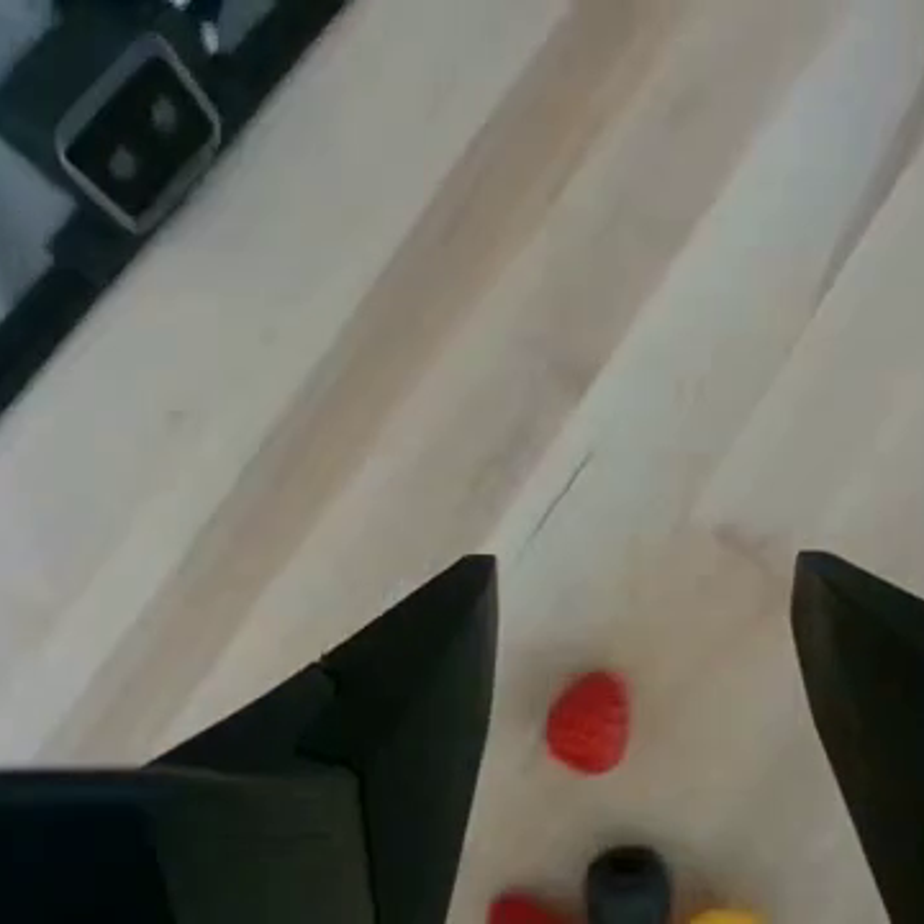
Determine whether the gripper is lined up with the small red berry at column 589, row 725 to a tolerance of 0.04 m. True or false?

false

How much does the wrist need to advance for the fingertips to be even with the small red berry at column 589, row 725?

~9.5 cm

